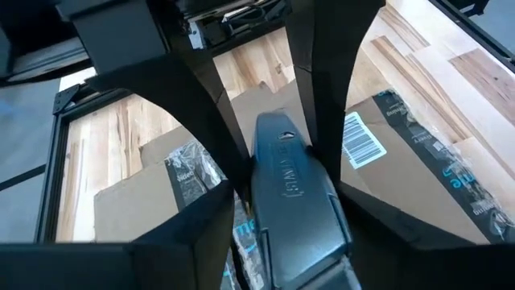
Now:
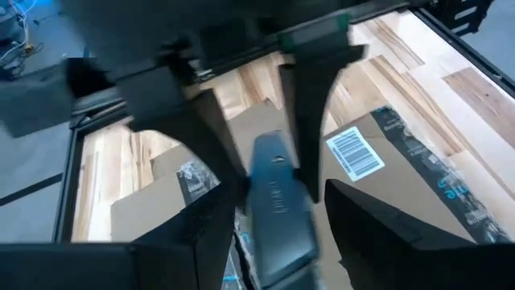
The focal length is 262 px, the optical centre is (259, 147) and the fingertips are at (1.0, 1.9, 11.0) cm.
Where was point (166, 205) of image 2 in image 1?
[155, 195]
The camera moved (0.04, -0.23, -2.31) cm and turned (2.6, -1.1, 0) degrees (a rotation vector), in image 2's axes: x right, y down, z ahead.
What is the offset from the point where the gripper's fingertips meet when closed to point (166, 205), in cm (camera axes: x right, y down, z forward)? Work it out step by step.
In image 1: (155, 195)
Lens distortion: small
Corrected for the turn = (155, 195) rotated by (-2.6, 1.1, 0) degrees = (160, 207)
Parallax in x = 160 - 166 = -6 px, too small to triangulate
Estimated depth ~ 29.6 cm
Right of the camera = (x - centre x) * depth / focal length = (166 - 259) * 29.6 / 262 = -10.5 cm
Down from the camera = (y - centre y) * depth / focal length = (205 - 147) * 29.6 / 262 = 6.6 cm
Offset = (right, down, depth) - fingertips = (-10.5, 6.6, 29.6) - (1.0, 1.9, 11.0) = (-11.5, 4.7, 18.6) cm
If I closed now, would that point be between the fingertips? no
